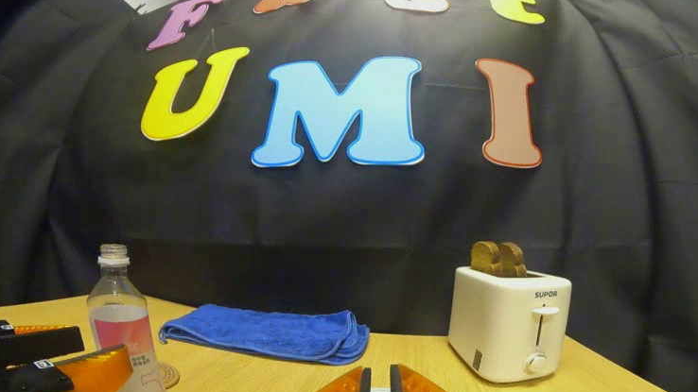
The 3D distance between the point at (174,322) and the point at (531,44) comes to 110.2 centimeters.
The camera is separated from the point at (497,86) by 60.2 centimeters.
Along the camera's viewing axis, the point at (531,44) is 62.2 centimeters out.
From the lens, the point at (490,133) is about 58.5 centimeters away.
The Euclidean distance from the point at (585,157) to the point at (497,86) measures 28.3 centimeters.
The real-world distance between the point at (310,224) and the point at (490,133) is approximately 43.2 centimeters.
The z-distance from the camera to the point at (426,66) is 62.2 centimeters.
